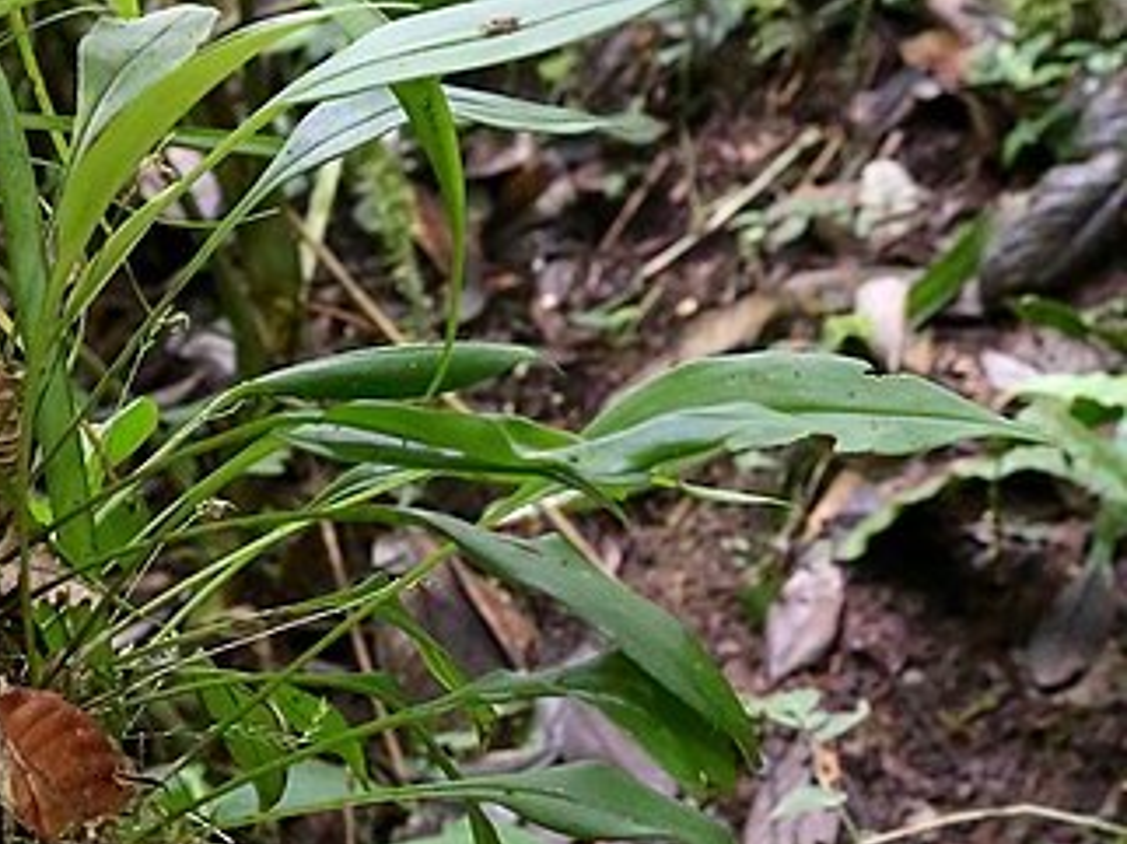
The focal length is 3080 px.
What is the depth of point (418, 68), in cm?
85.7
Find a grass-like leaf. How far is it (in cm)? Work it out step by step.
Position in the image: (775, 414)
Endpoints: (586, 429), (1023, 425)
Size in the image = sqrt((1023 - 586)**2 + (429 - 425)**2) = 437 px
Real size ~ 13.4 cm
Depth = focal length * real size / size in the image = 3080 * 13.4 / 437 = 94.4 cm
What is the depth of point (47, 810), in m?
0.896
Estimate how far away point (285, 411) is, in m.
0.979
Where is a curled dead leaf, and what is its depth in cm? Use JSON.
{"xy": [43, 758], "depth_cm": 89.5}
